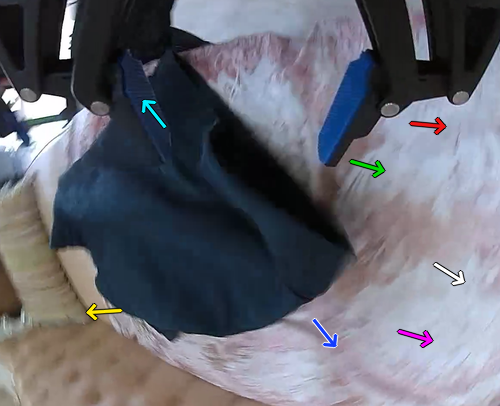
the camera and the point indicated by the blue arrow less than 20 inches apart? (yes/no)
yes
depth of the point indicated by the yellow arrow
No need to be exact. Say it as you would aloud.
thirty-one inches
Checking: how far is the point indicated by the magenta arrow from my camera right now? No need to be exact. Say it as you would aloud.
eight inches
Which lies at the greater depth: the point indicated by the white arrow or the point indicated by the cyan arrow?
the point indicated by the white arrow
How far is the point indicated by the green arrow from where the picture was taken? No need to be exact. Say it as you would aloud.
seven inches
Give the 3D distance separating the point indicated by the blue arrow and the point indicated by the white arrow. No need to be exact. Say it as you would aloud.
seven inches
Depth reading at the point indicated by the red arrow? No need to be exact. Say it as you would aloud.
six inches
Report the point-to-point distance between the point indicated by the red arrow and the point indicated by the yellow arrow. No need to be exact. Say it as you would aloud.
forty-three inches
